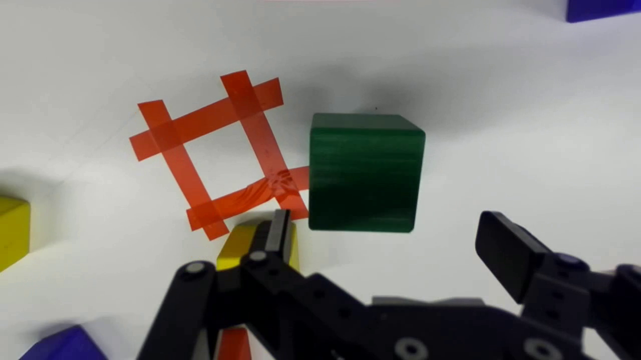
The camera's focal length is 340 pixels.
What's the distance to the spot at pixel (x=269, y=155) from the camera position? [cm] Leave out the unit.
25.1
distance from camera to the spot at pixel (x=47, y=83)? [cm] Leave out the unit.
23.7
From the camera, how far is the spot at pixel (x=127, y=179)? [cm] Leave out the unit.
25.9
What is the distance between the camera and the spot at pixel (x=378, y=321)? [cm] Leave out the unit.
7.9
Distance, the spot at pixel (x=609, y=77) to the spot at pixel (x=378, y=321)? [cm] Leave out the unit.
25.9
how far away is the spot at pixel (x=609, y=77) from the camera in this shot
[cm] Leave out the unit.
23.1
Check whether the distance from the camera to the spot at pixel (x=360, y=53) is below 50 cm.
yes
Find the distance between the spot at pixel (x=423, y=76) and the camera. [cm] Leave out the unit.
23.2
